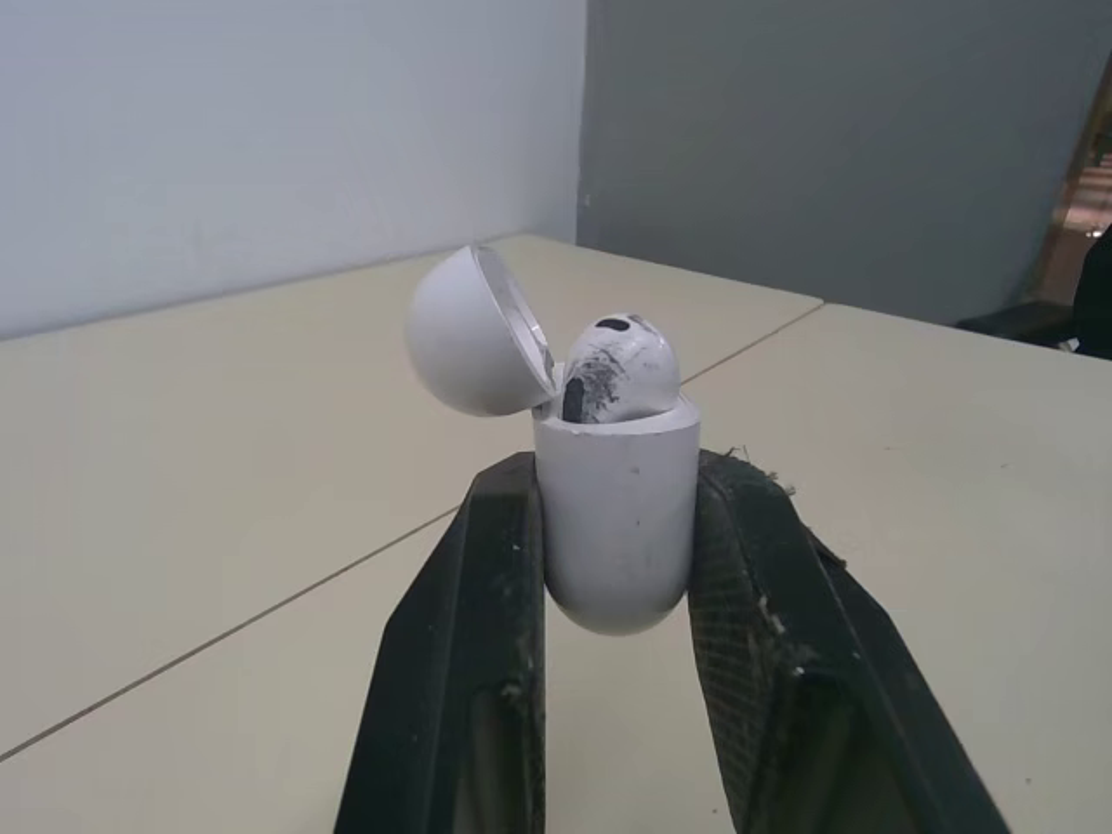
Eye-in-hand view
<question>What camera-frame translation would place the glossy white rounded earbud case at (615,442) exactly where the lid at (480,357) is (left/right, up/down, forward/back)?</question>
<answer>left by 0.6 inches, then up by 0.4 inches, then forward by 0.1 inches</answer>
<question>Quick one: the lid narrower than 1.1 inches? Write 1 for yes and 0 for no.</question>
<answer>1</answer>
